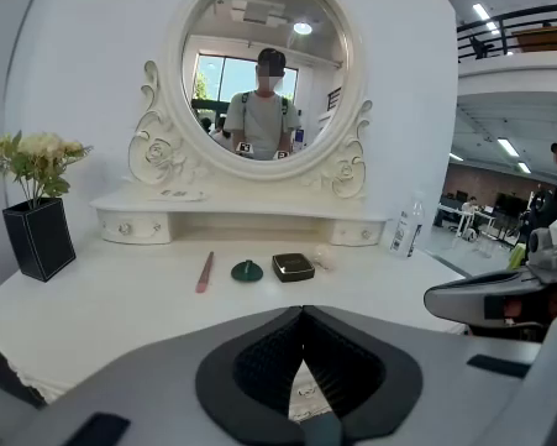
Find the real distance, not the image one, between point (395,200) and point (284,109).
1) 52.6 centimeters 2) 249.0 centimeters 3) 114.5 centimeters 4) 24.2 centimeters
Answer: 1) 52.6 centimeters
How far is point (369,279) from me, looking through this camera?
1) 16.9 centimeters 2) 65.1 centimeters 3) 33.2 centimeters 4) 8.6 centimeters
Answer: 3) 33.2 centimeters
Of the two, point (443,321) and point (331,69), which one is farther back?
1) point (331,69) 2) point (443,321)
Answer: 1) point (331,69)
